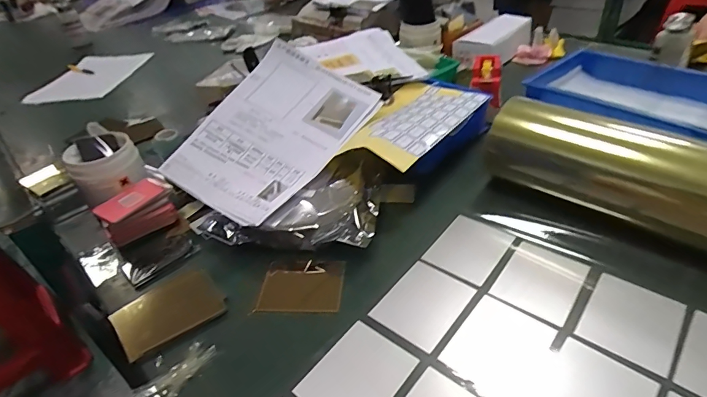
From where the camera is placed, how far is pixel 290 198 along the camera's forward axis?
0.559 metres

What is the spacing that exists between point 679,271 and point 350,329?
35.7 cm

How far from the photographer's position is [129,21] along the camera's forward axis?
161.3 cm

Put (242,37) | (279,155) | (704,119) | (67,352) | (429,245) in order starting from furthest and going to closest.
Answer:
(67,352), (242,37), (704,119), (279,155), (429,245)

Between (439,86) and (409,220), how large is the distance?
31.2 cm

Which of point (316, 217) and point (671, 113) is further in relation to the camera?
point (671, 113)

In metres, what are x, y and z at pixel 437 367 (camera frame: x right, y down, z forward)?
(0.083, 0.167, 0.411)

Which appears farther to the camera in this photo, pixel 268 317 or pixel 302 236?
pixel 302 236

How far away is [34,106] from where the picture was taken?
1.035m

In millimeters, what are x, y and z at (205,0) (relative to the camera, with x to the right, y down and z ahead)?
(-583, -783, 1657)

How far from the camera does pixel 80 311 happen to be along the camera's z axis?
2.363 ft

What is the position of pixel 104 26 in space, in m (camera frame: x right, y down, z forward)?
(-0.980, -0.678, 1.651)

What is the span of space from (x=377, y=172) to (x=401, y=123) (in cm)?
8.1

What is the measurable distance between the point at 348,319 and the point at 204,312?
167 mm

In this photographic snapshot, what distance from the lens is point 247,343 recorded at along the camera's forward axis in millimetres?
453

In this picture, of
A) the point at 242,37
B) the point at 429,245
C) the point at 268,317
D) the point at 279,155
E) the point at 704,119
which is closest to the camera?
the point at 268,317

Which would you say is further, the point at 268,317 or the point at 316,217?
the point at 316,217

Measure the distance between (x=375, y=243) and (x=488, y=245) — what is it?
0.468ft

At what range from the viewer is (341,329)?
448mm

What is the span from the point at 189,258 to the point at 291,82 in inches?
12.23

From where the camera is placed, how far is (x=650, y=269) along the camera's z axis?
1.516 ft

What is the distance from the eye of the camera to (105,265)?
57.9cm

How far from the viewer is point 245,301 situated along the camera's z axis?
0.491m
